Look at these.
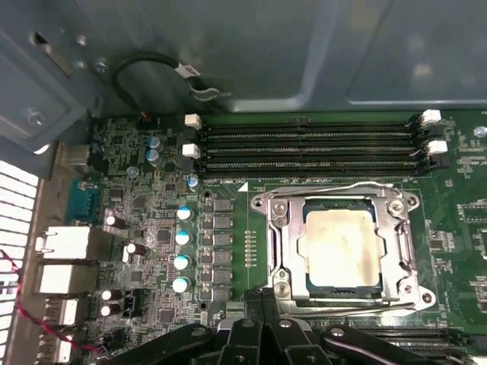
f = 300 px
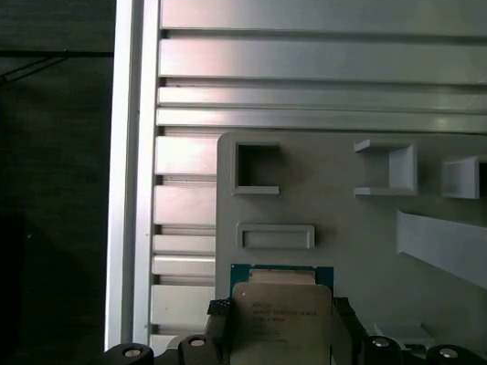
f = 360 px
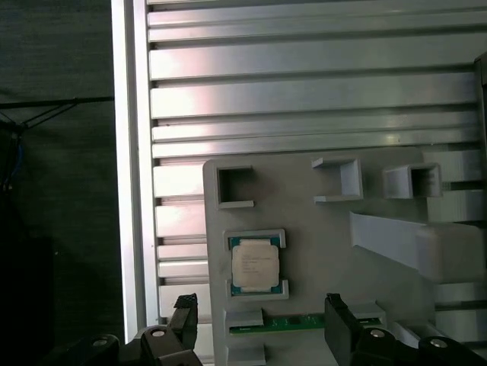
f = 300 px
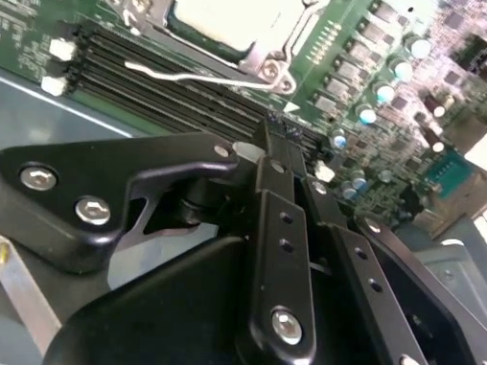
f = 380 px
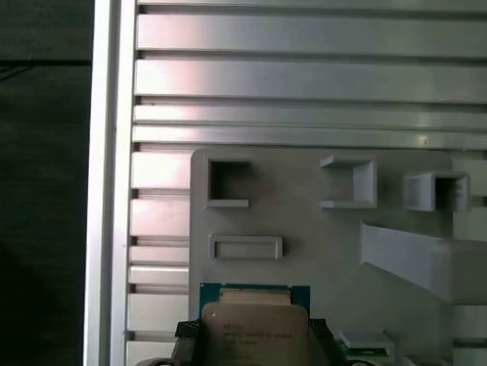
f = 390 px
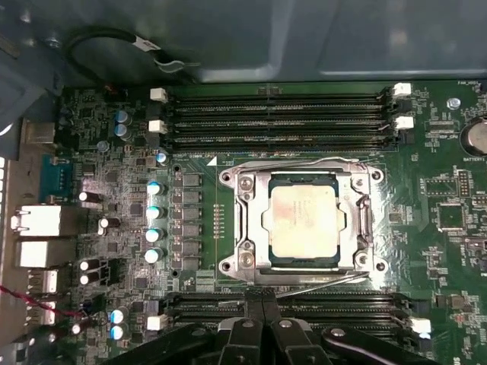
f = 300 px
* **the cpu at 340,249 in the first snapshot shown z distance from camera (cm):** 17.0
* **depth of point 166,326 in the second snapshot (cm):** 29.6
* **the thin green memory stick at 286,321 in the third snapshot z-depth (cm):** 28.2
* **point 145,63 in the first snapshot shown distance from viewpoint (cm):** 15.9
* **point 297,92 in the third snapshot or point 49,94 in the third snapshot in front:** point 297,92 in the third snapshot
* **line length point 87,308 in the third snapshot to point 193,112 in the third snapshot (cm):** 113.0
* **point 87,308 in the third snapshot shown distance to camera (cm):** 113.9
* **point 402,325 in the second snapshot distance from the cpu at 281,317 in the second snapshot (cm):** 17.2
